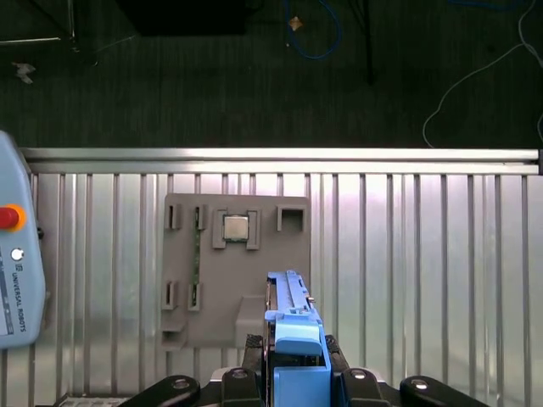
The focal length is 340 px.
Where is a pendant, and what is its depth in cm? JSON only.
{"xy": [13, 263], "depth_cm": 44.2}
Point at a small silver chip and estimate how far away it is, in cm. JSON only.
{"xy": [236, 227], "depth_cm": 46.3}
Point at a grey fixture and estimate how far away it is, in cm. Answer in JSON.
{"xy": [236, 281], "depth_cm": 47.4}
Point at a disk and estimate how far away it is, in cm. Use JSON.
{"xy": [292, 326], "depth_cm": 12.9}
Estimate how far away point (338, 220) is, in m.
0.48
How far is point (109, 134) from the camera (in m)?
1.29
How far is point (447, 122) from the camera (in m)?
1.31
